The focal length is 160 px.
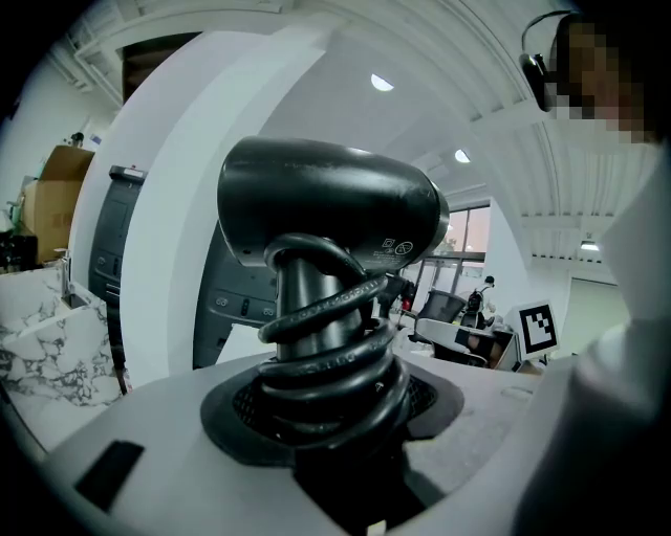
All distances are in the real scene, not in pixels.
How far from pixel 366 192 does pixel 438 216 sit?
53 mm

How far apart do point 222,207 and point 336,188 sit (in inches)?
2.25

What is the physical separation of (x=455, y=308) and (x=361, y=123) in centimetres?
524.5

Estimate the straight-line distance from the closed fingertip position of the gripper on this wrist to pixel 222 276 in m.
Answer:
0.755

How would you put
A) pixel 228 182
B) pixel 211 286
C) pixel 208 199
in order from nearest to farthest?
pixel 228 182 → pixel 208 199 → pixel 211 286

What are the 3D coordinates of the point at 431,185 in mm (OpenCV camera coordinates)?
(63, -55, 88)

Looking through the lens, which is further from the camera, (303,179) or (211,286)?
(211,286)

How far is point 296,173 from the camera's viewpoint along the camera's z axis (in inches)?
2.60

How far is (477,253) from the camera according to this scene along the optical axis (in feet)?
12.872

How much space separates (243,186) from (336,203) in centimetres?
4.5

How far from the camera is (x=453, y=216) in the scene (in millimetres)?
4935

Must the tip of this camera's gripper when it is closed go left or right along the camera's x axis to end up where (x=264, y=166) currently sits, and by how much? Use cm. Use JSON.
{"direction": "left", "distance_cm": 4.1}

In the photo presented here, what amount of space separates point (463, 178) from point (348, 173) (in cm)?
627.5

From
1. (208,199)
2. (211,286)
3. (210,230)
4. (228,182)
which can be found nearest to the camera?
(228,182)

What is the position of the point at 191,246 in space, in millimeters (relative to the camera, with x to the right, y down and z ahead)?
(-486, -73, 420)

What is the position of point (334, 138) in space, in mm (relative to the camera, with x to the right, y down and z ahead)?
(-29, -4448, 4516)

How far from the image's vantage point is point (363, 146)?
14.917 feet

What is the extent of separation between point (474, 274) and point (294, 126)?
295.04 inches

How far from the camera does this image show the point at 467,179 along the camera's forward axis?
149.56 inches

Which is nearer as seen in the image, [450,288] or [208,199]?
[208,199]

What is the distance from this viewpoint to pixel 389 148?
4.331 m

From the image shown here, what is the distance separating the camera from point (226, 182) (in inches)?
2.42

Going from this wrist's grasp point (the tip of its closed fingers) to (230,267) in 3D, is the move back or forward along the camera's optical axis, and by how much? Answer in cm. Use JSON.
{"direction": "forward", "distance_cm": 54.6}

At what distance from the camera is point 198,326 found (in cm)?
59.9

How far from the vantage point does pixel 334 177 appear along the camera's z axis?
0.230 ft

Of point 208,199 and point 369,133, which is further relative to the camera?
point 369,133

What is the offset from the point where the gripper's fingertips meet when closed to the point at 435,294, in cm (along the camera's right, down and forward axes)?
(100.3, 21.6, 132.7)
